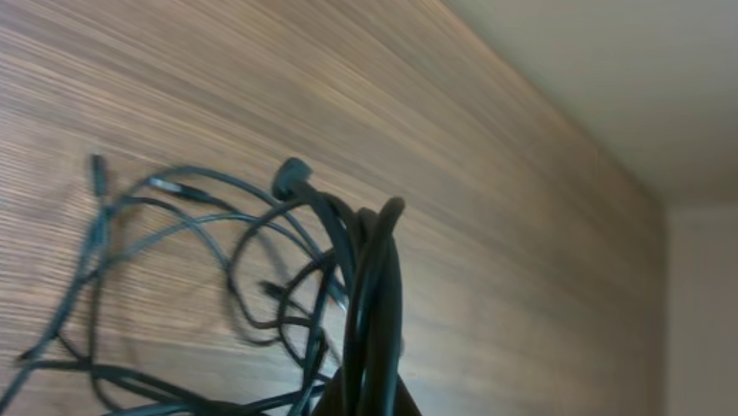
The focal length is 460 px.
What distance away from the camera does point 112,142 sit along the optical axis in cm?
27.3

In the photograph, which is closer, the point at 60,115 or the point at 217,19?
the point at 60,115

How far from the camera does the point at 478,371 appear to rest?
0.465 meters

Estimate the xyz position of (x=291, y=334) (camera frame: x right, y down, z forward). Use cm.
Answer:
(-5.6, 9.2, 33.3)

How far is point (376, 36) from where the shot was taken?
0.426m

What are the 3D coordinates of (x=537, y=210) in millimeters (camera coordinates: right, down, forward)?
(210, 4, 574)

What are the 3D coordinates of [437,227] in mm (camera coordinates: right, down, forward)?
(67, 20, 450)

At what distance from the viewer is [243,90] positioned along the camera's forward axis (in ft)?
1.093

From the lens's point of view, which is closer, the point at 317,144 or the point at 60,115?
the point at 60,115

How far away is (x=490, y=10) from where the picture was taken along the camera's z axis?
50.9 centimetres

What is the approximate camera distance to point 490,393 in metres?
0.472

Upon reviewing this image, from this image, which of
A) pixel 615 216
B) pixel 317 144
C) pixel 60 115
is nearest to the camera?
pixel 60 115

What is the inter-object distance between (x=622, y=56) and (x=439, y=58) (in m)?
0.227

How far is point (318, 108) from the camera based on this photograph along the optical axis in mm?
374

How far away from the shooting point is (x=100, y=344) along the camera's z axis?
255 mm

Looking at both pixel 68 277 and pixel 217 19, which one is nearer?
pixel 68 277

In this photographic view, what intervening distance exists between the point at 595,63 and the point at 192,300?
0.521 metres

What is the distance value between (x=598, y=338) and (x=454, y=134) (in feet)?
1.268

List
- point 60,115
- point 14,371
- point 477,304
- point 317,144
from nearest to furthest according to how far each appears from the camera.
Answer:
point 14,371 → point 60,115 → point 317,144 → point 477,304

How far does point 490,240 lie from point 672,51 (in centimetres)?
29.3

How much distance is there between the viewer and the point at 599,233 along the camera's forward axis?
0.681 m

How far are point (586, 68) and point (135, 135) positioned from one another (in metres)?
0.513

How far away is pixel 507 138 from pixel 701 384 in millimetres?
594
